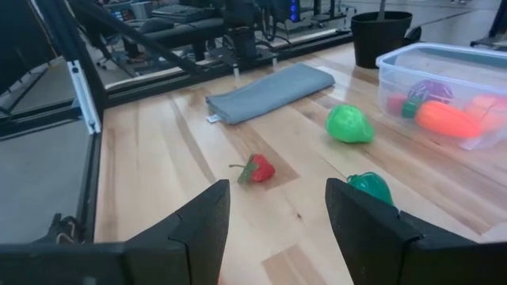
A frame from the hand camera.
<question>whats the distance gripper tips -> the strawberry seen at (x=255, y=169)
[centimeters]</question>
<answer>approx. 18.5cm</answer>
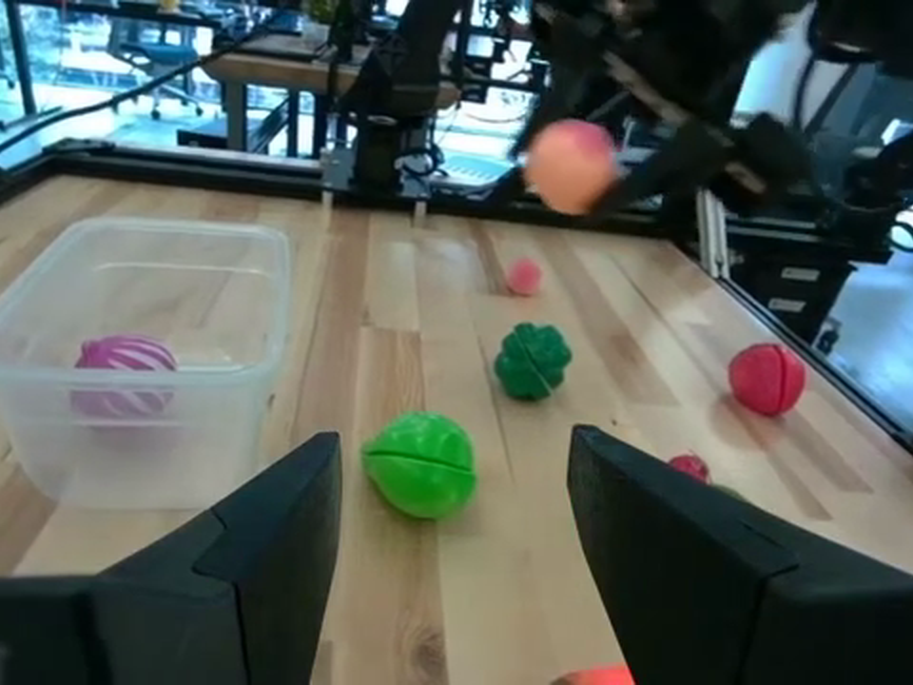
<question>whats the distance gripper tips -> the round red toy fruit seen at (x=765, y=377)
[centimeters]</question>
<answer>approx. 38.9cm</answer>
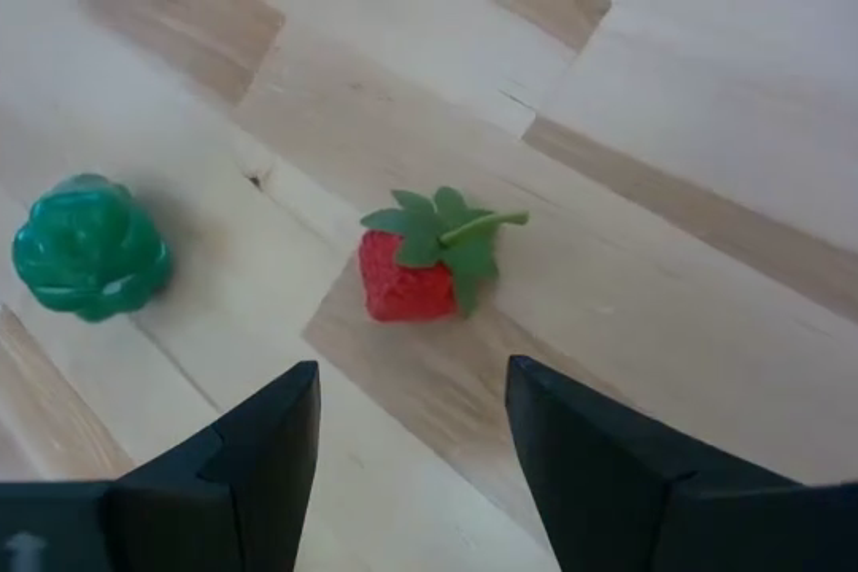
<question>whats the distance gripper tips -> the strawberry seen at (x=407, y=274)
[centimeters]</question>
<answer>approx. 3.3cm</answer>
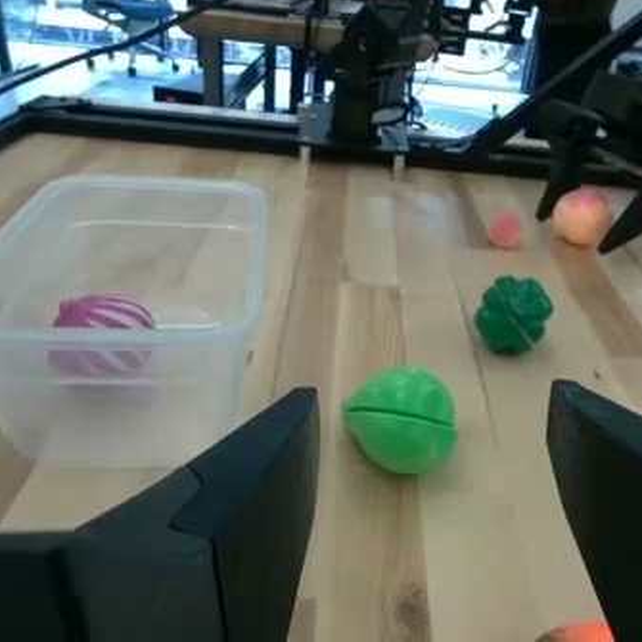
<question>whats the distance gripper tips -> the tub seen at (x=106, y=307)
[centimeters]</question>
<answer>approx. 23.8cm</answer>
